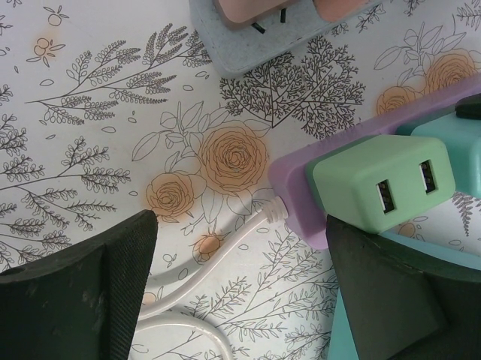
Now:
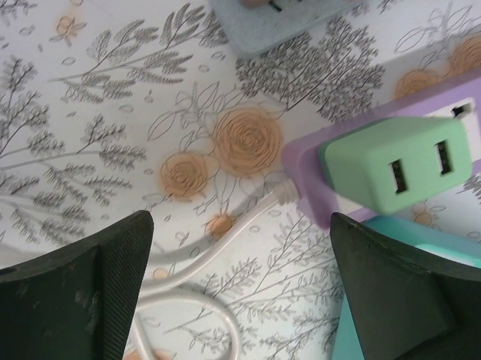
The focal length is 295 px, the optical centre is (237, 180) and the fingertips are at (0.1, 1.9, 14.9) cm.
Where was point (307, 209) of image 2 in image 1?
[296, 226]
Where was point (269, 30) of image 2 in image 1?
[253, 51]
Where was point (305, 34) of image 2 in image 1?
[287, 54]
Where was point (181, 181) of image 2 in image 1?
[167, 201]
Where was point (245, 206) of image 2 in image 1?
[233, 225]
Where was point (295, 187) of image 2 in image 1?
[283, 205]
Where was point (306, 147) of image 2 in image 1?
[294, 165]
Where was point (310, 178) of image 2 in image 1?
[298, 195]
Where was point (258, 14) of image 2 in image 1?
[242, 36]
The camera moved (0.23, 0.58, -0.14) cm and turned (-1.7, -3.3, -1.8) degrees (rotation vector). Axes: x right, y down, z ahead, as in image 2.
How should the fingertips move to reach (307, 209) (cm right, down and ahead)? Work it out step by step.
Same point in image 1: (296, 226)
Lens distortion: small
With the camera's turn undone = (296, 226) rotated by (1.7, 3.3, 1.8) degrees = (312, 220)
Disparity in y = 220 − 209 = 11 px
Pixels from centre = 220 − 180 = 40 px
Depth = (focal length × move down − pixels from centre × move ahead) ÷ disparity = (295 × 0.58 − 40 × (-0.14)) ÷ 11 = (171.1 − (-5.6)) ÷ 11 = 176.7 ÷ 11 = 16.1 cm
Right of the camera = (x − centre x) × depth ÷ focal length = (307 − 237) × 16.1 ÷ 295 = 3.8 cm
Down from the camera = (y − centre y) × depth ÷ focal length = (209 − 180) × 16.1 ÷ 295 = 1.6 cm
From the fingertips = (right, down, depth) − fingertips = (3.8, 1.6, 16.1) − (0.1, 1.9, 14.9) = (3.7, -0.3, 1.2) cm
Between the fingers? maybe
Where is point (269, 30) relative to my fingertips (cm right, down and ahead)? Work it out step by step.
Same point in image 1: (253, 51)
Lens distortion: small
With the camera's turn undone = (253, 51) rotated by (1.7, 3.3, 1.8) degrees = (275, 41)
Disparity in y = 41 − 30 = 11 px
Pixels from centre = 41 − 180 = -139 px
Depth = (focal length × move down − pixels from centre × move ahead) ÷ disparity = (295 × 0.58 − (-139) × (-0.14)) ÷ 11 = (171.1 − 19.46) ÷ 11 = 151.64 ÷ 11 = 13.8 cm
Right of the camera = (x − centre x) × depth ÷ focal length = (269 − 237) × 13.8 ÷ 295 = 1.5 cm
Down from the camera = (y − centre y) × depth ÷ focal length = (30 − 180) × 13.8 ÷ 295 = -7.0 cm
From the fingertips = (right, down, depth) − fingertips = (1.5, -7.0, 13.8) − (0.1, 1.9, 14.9) = (1.4, -8.9, -1.1) cm
Between the fingers? no
